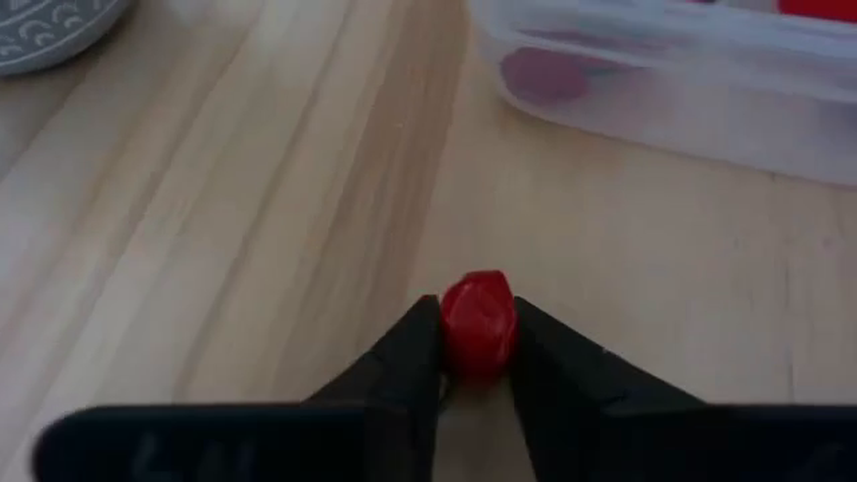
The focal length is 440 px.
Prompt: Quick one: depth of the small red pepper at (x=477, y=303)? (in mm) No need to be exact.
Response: Approximately 94 mm.

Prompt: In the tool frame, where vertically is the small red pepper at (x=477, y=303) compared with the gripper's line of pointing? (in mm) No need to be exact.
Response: Looks like 12 mm up.

